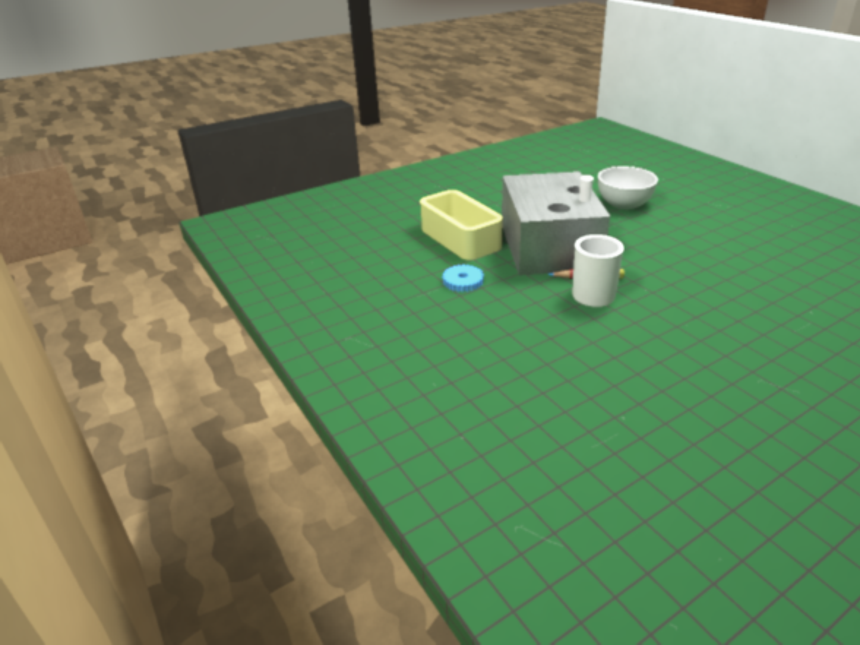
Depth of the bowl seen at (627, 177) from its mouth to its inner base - 4 cm
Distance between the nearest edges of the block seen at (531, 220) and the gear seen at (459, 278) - 4 cm
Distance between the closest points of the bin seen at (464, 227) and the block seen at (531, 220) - 1 cm
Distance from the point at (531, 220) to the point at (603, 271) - 11 cm
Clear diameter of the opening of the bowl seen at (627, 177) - 8 cm
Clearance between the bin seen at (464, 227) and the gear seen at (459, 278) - 3 cm
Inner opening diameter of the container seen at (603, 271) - 4 cm
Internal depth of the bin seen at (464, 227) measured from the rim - 4 cm
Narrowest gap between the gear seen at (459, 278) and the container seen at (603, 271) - 11 cm
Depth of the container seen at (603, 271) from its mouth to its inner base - 6 cm
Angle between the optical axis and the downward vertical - 55°
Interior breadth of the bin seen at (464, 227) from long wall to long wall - 5 cm
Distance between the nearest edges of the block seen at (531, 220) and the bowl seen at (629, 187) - 5 cm
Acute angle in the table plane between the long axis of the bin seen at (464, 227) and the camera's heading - 31°
